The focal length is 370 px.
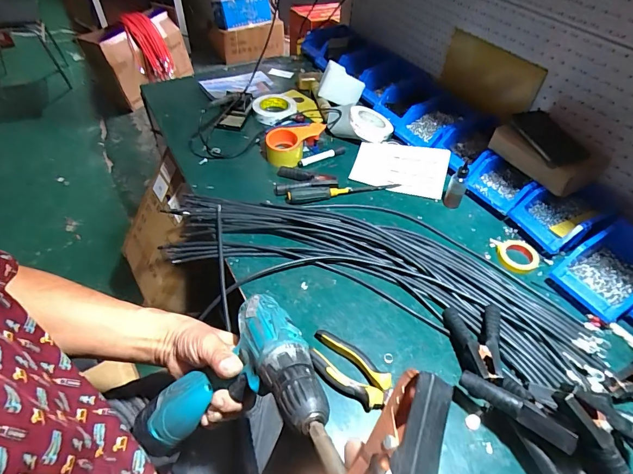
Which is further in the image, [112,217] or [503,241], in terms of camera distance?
[112,217]

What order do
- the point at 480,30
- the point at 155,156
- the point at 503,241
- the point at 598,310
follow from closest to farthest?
the point at 598,310, the point at 503,241, the point at 480,30, the point at 155,156

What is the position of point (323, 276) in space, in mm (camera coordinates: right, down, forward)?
(12, 72, 664)

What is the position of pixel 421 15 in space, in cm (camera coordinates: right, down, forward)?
(27.2, -57.2, 95.1)

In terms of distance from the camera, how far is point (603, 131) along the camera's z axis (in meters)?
0.713

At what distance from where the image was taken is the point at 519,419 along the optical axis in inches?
17.98

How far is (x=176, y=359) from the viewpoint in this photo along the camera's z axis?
1.375ft

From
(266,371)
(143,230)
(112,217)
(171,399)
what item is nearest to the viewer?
(266,371)

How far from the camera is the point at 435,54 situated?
3.400ft

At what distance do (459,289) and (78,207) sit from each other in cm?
178.7

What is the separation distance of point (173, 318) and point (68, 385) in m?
0.124

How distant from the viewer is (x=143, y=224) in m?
1.026

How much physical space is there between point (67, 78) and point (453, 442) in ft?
9.150

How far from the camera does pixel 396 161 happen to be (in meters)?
0.881

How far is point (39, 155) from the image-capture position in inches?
72.75

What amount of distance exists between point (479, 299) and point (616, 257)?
31.0cm

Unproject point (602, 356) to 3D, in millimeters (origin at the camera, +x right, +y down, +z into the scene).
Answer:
(443, 186, 570)

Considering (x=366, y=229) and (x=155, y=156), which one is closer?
(x=366, y=229)

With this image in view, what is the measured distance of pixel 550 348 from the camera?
0.576m

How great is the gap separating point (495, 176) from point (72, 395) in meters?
0.835

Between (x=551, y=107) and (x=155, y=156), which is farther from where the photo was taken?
(x=155, y=156)

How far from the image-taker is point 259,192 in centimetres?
80.1

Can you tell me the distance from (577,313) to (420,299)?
26.1 cm
